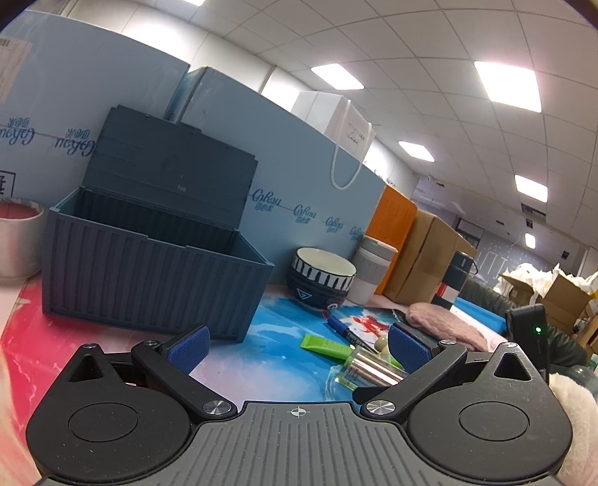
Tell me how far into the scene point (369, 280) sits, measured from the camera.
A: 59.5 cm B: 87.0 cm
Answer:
A: 59.5 cm
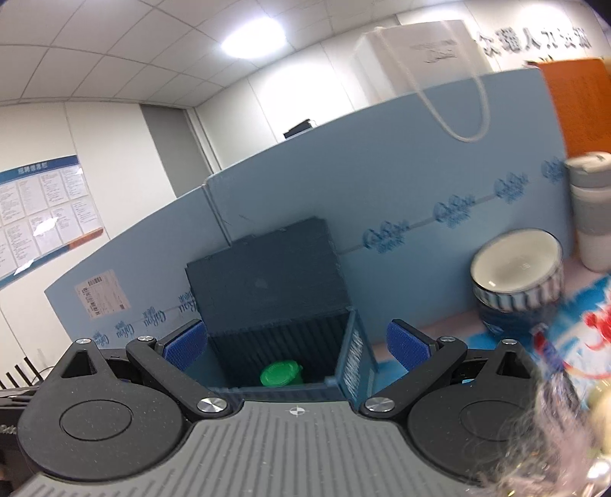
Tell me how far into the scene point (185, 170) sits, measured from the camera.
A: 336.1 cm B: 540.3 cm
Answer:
A: 336.1 cm
